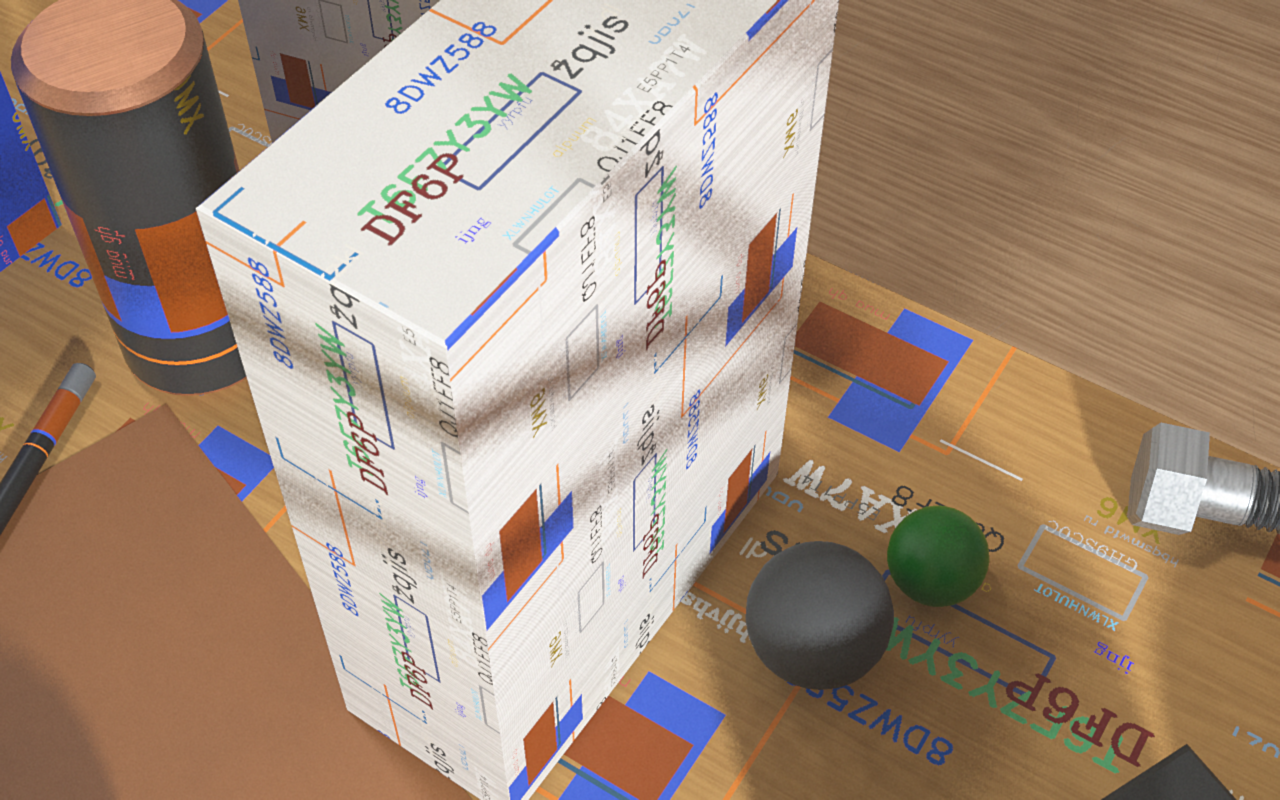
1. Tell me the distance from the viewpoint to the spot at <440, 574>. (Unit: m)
0.361
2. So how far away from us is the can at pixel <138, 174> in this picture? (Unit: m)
0.460
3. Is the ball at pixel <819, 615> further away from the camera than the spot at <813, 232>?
No.
